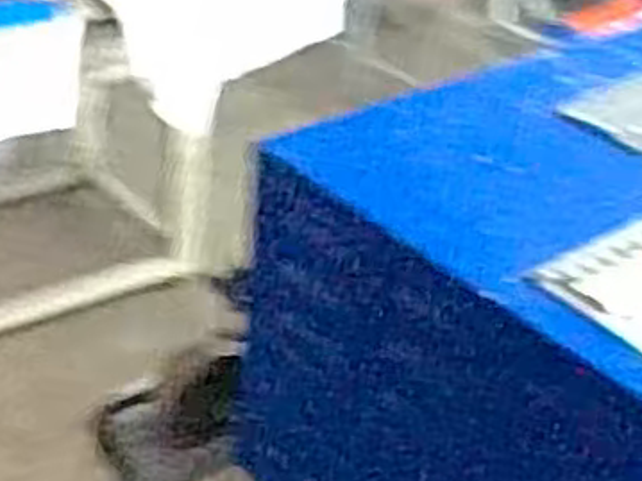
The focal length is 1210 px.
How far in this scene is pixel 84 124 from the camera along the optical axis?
250.8 centimetres

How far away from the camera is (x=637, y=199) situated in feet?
2.839

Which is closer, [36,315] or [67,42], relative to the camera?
[67,42]

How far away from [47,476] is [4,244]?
2.367 ft

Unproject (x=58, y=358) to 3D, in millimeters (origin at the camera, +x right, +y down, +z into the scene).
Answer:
(-483, 216, 2220)

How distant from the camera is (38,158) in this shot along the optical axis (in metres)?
2.558

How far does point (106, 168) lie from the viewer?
2.514 m

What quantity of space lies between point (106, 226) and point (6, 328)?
31.4 centimetres

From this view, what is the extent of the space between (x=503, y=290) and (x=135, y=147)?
6.098 feet

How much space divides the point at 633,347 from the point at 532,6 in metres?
2.163

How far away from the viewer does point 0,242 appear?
252.9 centimetres

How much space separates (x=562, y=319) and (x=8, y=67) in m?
1.175

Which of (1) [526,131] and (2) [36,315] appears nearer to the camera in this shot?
(1) [526,131]

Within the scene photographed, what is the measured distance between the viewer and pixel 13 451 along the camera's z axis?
2.017 m

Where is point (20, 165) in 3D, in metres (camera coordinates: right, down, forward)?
(-0.629, -0.157, 2.515)

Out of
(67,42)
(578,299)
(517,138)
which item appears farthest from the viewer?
(67,42)

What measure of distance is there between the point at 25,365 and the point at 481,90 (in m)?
1.422

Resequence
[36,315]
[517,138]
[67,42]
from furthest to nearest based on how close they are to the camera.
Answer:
1. [36,315]
2. [67,42]
3. [517,138]

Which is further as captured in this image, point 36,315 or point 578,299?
point 36,315

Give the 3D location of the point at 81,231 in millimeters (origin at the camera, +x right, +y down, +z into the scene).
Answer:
(-502, -19, 2520)

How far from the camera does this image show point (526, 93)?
998mm

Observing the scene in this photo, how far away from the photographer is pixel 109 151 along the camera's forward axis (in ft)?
8.267

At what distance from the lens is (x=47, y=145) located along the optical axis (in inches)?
101.26
